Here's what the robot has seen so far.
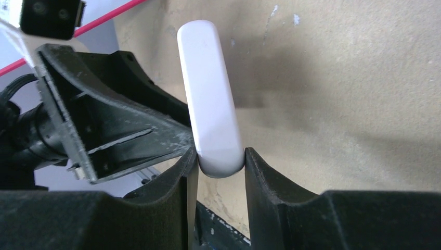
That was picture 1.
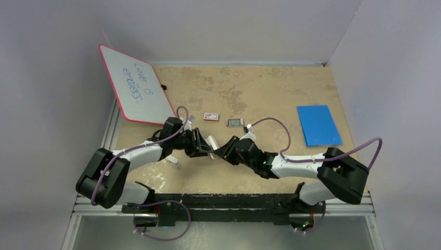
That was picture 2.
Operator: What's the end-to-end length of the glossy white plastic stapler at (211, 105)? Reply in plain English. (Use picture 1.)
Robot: around 10.3 cm
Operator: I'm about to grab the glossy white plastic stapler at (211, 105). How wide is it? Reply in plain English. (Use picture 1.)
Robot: Maybe 2.7 cm.
